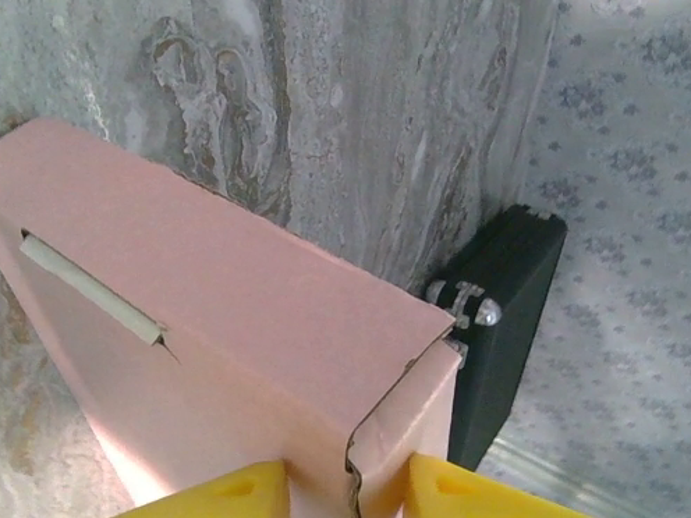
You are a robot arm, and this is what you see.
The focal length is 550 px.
Question: Distance from the slit seen at column 89, row 284 to the spot at pixel column 213, row 113, in millimeters? Digits only.
Answer: 117

Question: How much distance lies between the spot at pixel column 174, row 348 and the spot at pixel column 563, row 432, point to point, in millimeters? Digits only.
Answer: 933

Question: From this vantage point, how far off is the slit seen at column 89, row 284, in millimeters? Digits only.
Answer: 105

Question: What's the distance from my viewpoint to the spot at pixel column 326, row 504, in millimeters? Digits only.
Answer: 86

